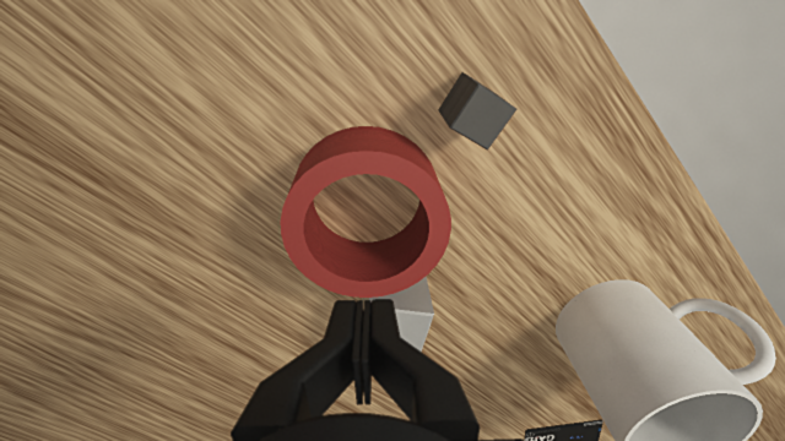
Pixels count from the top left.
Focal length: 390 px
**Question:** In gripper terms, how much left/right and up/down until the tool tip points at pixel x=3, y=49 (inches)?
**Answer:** Go 8in to the left and 3in up.

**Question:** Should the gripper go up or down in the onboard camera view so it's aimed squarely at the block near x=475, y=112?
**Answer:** Go up.

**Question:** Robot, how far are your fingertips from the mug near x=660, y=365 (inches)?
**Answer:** Roughly 9in.

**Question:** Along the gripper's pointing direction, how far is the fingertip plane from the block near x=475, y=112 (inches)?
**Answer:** Roughly 4in.

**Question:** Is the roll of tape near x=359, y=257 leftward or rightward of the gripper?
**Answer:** Should be left.

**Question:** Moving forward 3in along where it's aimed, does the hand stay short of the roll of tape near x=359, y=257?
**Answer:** Yes

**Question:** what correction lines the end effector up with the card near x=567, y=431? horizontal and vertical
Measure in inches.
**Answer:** 8in to the right and 12in down should do it.

